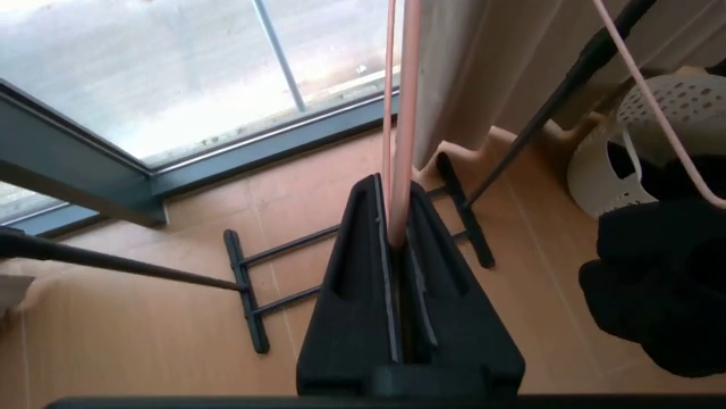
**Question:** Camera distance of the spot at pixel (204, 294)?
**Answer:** 1.156 m

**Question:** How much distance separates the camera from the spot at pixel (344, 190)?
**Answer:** 1.245 m

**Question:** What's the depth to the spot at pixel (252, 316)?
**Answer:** 1.103 m

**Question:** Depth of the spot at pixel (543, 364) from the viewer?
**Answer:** 1.061 m

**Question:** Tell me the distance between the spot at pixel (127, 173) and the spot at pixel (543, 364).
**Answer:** 1.370 m

